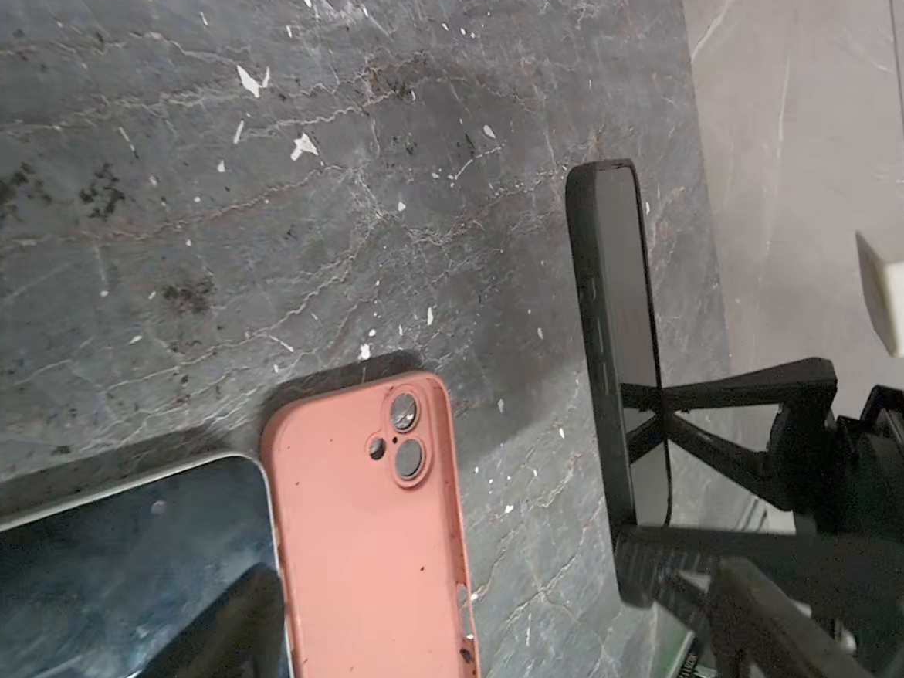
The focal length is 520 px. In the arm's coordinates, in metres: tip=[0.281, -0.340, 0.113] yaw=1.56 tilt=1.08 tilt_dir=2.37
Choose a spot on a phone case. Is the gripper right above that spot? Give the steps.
Phone case: at (369, 528)
Spot straight below the gripper: (499, 600)
Offset right in the picture: about 0.045 m (as if seen from straight overhead; perspective puts the point's pixel left of the landing spot)
Offset up in the picture: about -0.002 m
Picture right, in the arm's axes = (cos(yaw), sin(yaw)) = (cos(1.56), sin(1.56)) = (0.011, 1.000)
Picture up, in the arm's axes = (-sin(yaw), cos(yaw)) = (-1.000, 0.011)
Move = offset right * picture right + offset up * picture up = 0.045 * (0.011, 1.000) + (-0.002) * (-1.000, 0.011) = (0.002, 0.045) m
Target = tip + move = (0.281, -0.340) + (0.002, 0.045) = (0.283, -0.295) m
Length of the move = sqrt(0.002^2 + 0.045^2) = 0.045 m
Lined up (within 0.02 m)? 0.045 >= 0.02, so no
